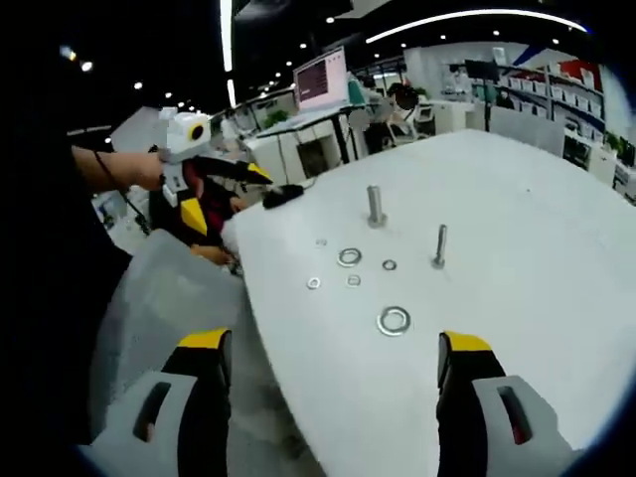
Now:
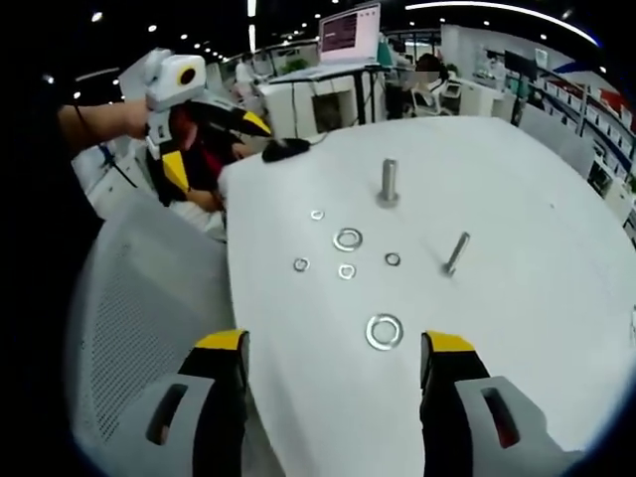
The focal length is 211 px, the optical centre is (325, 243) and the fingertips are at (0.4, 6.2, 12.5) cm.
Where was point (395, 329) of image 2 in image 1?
[402, 318]
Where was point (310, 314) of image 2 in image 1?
[327, 319]
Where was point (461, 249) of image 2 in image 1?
[443, 240]
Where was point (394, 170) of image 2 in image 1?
[377, 194]
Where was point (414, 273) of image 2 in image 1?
[410, 272]
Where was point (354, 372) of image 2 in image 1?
[371, 358]
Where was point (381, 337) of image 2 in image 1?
[391, 326]
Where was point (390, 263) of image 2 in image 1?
[387, 269]
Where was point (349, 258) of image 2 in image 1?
[352, 271]
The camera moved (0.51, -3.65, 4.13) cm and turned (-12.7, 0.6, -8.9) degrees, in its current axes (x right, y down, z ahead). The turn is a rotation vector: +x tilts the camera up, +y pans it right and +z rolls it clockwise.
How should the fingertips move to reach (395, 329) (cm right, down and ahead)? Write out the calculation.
In image 1: (402, 318)
Lens distortion: small
With the camera's turn undone = (402, 318) rotated by (12.7, -0.6, 8.9) degrees = (387, 278)
Parallax in y = 278 - 329 = -51 px
Pixels from centre = 278 - 243 = 35 px
Depth = (focal length · move down - pixels from centre · move ahead) / parallax = (211 · (-3.65) - 35 · 4.13) / (-51) = (-770.15 - 144.55) / (-51) = -914.7 / (-51) = 17.9 cm
Right of the camera ≈ 6.5 cm
Down from the camera ≈ 8.1 cm
From the fingertips = (right, down, depth) - fingertips = (6.5, 8.1, 17.9) - (0.4, 6.2, 12.5) = (6.1, 1.9, 5.4) cm
Between the fingers? no
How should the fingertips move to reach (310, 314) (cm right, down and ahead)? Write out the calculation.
In image 1: (327, 319)
Lens distortion: small
With the camera's turn undone = (327, 319) rotated by (12.7, -0.6, 8.9) degrees = (317, 269)
Parallax in y = 269 - 314 = -45 px
Pixels from centre = 269 - 243 = 26 px
Depth = (focal length · move down - pixels from centre · move ahead) / parallax = (211 · (-3.65) - 26 · 4.13) / (-45) = (-770.15 - 107.38) / (-45) = -877.53 / (-45) = 19.5 cm
Right of the camera ≈ -1.5 cm
Down from the camera ≈ 6.8 cm
From the fingertips = (right, down, depth) - fingertips = (-1.5, 6.8, 19.5) - (0.4, 6.2, 12.5) = (-1.9, 0.6, 7.0) cm
Between the fingers? no
